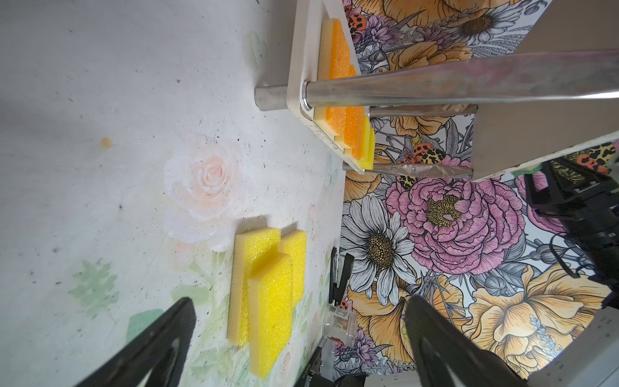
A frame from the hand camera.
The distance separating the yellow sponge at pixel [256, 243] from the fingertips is 17 centimeters.
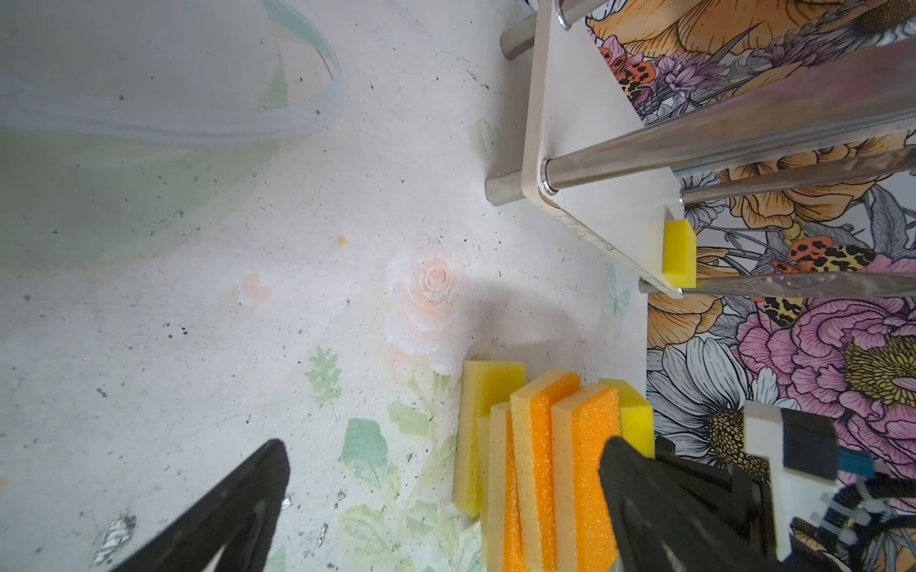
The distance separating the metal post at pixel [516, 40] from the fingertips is 38 centimeters.
